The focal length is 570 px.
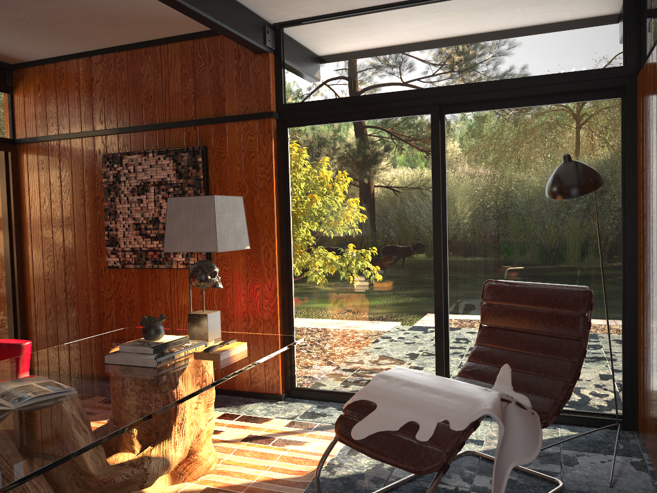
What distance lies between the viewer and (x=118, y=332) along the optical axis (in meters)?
3.18

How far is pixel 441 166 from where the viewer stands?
3.56m

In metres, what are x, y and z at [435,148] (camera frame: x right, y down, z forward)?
(0.66, -0.61, 3.52)

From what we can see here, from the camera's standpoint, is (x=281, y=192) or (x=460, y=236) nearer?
(x=460, y=236)

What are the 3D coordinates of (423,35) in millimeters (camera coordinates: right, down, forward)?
(589, -1304, 3519)

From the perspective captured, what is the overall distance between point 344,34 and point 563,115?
4.79ft

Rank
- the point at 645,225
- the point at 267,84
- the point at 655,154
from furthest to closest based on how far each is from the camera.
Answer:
the point at 267,84 > the point at 645,225 > the point at 655,154

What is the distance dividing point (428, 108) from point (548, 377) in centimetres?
176

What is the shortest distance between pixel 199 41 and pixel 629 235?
3.05 m

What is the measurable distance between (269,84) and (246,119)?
28 centimetres

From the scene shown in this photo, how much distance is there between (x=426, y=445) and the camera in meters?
2.04

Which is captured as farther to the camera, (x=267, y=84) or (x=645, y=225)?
(x=267, y=84)

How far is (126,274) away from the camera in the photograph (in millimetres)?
4362

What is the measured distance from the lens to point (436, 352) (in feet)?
11.8

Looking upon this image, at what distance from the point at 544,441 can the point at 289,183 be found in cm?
223

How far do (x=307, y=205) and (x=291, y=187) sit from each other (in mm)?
172

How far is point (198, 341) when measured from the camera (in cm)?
269

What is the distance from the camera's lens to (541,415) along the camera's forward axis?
7.91 feet

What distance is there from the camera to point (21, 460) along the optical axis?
4.81 feet

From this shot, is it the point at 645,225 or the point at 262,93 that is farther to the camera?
the point at 262,93

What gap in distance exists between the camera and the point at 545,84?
3.26m

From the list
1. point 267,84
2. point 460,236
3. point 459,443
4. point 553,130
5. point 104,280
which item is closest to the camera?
point 459,443

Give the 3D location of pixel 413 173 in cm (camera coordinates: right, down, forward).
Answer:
(54, -46, 359)
